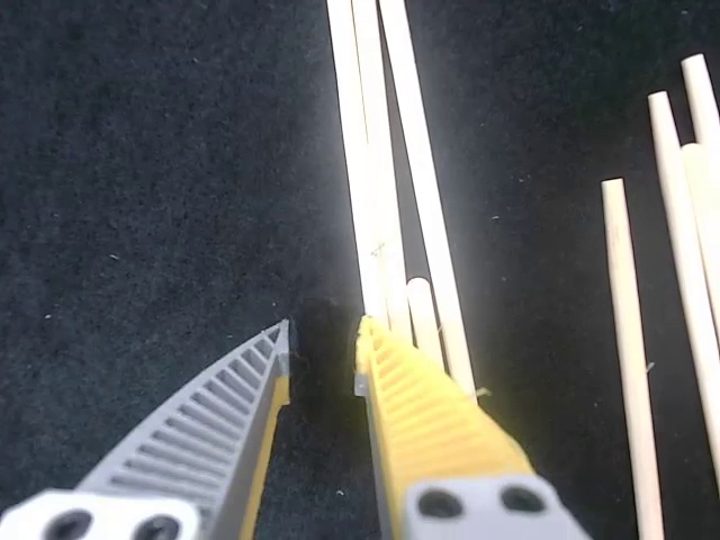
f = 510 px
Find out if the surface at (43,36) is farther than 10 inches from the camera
Nope
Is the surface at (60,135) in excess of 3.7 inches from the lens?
Yep
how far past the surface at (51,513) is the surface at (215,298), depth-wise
Around 2.6 inches
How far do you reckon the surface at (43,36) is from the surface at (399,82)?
Around 3.6 inches
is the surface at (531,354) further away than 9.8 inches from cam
Nope
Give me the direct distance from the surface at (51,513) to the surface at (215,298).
Around 2.8 inches
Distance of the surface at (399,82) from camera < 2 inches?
Nope
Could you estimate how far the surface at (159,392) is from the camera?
Around 5.4 inches
